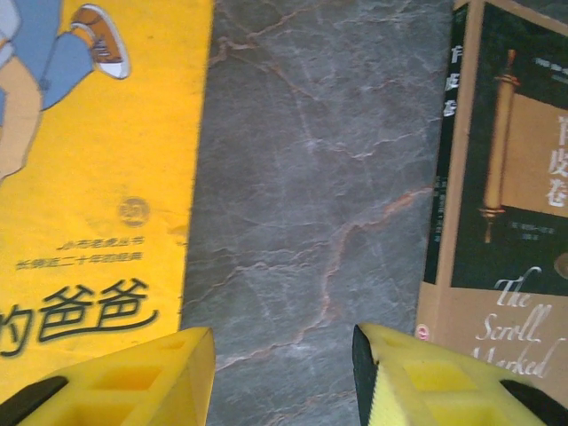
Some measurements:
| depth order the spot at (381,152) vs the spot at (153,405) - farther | spot at (381,152) |
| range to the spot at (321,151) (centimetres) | 15.5 |
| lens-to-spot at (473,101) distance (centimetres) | 16.9 |
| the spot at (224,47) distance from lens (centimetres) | 13.9 |
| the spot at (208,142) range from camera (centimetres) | 13.7 |
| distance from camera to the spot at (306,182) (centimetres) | 15.3 |
